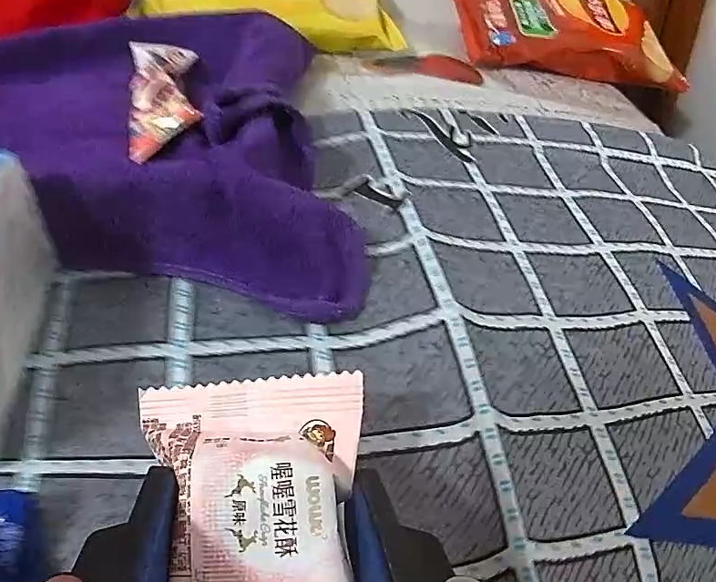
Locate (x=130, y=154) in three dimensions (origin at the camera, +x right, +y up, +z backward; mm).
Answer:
(-100, 63, -233)

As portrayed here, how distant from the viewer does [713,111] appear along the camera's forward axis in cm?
41.6

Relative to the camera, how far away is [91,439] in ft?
0.451

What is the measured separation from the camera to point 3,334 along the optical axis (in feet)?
0.451

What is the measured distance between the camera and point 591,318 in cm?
18.9

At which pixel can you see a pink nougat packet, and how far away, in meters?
(262, 542), 0.094 meters

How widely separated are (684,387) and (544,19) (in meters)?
0.312

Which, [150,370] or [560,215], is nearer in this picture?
[150,370]

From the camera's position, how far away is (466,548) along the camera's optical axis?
4.94 inches

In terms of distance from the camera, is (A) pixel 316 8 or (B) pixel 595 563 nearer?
(B) pixel 595 563

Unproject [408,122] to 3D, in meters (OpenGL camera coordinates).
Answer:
(0.026, 0.082, -0.268)

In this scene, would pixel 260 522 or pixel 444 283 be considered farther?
pixel 444 283

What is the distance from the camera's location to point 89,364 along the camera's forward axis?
0.155 meters

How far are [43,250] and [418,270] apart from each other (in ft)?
0.423

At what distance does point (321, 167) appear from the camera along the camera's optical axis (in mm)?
241

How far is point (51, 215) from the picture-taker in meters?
0.170

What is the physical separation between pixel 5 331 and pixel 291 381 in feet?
0.291

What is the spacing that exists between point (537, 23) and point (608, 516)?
357 millimetres
